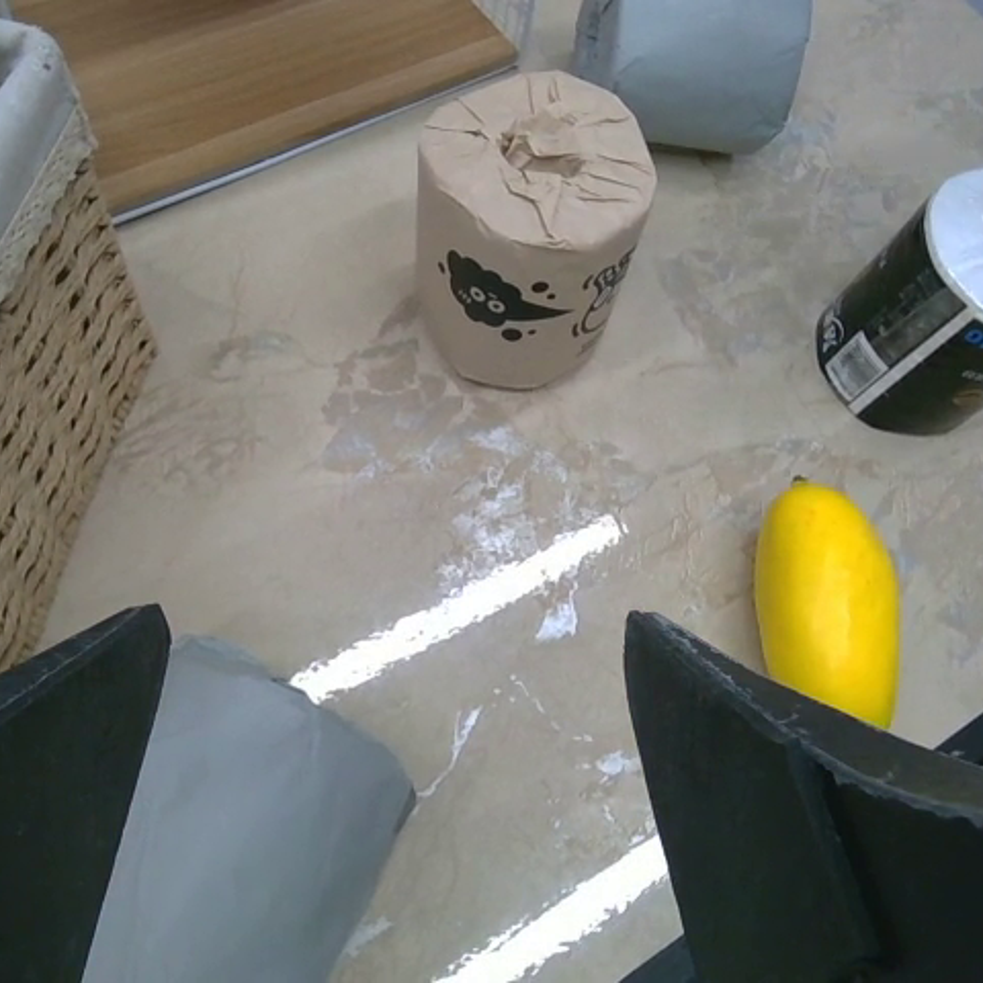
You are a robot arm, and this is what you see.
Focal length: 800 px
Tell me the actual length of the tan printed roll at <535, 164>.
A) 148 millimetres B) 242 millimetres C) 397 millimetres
A
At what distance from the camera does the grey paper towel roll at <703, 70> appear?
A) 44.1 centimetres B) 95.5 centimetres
A
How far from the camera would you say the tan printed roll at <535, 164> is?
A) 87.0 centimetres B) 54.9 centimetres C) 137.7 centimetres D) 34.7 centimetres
D
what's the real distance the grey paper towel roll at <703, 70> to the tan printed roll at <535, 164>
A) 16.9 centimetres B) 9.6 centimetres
A
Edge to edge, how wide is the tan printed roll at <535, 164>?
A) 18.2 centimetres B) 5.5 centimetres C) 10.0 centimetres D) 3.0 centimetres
C
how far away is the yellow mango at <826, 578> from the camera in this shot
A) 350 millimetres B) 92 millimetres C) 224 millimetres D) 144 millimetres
A
